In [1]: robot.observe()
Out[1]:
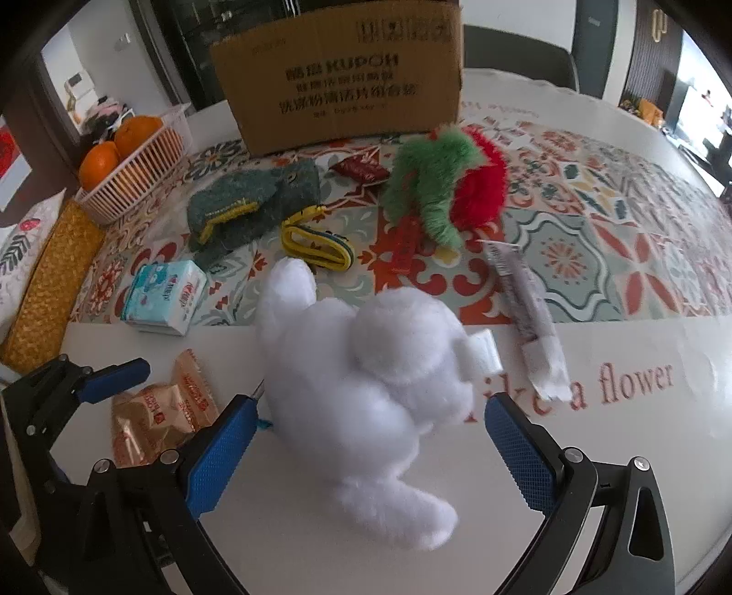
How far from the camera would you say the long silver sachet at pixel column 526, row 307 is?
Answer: 143 millimeters
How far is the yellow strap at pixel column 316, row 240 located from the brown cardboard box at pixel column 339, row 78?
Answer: 173 millimeters
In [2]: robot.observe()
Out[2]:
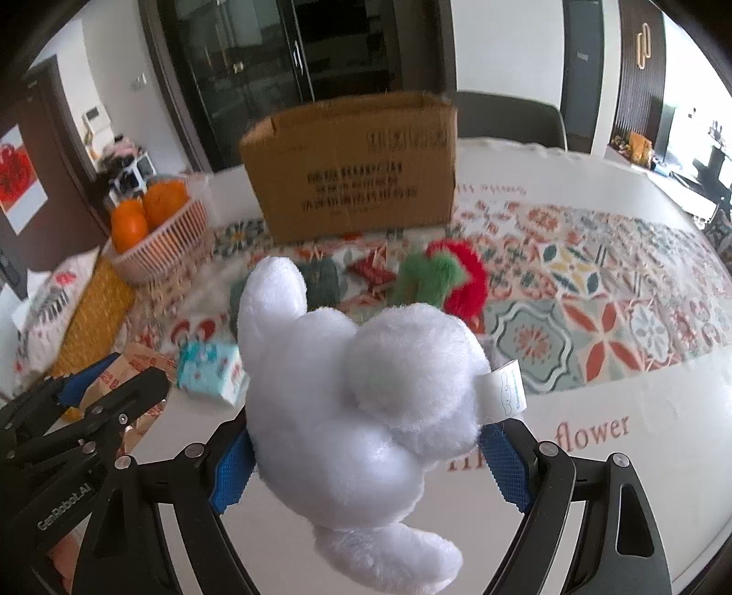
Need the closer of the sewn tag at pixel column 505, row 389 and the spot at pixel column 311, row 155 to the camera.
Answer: The sewn tag at pixel column 505, row 389
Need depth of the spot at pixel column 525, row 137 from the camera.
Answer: 539 millimeters
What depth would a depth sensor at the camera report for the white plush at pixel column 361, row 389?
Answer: 74 millimeters
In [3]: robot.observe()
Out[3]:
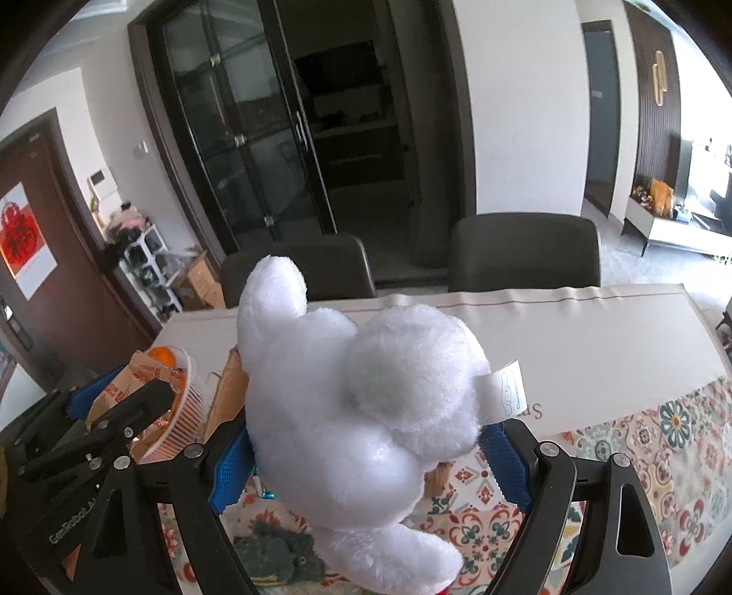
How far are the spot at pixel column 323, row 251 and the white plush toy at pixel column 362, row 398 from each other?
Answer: 504 millimeters
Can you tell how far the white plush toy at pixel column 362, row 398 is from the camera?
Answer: 75 millimeters
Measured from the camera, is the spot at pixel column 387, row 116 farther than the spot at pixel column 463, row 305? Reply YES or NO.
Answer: YES
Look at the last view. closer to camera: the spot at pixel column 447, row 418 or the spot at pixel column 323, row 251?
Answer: The spot at pixel column 447, row 418
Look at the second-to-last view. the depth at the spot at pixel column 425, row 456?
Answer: 76 millimeters
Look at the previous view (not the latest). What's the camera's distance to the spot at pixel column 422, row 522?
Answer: 159 millimeters
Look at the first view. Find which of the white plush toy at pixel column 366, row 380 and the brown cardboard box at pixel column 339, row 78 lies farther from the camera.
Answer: The brown cardboard box
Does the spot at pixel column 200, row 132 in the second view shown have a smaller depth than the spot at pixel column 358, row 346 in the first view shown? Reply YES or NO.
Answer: NO
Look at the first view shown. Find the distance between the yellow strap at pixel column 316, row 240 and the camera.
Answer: 167 millimeters
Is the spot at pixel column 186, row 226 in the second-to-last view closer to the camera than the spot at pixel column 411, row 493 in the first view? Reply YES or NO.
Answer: NO
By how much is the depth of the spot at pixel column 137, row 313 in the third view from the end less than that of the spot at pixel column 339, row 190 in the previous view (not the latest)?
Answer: 131 millimeters
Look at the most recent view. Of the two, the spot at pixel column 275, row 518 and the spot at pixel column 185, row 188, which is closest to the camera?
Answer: The spot at pixel column 275, row 518
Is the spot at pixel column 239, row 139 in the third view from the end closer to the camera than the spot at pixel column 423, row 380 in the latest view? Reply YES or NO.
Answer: NO
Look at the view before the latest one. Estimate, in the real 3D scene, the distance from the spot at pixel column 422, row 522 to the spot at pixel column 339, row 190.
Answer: 323 millimeters
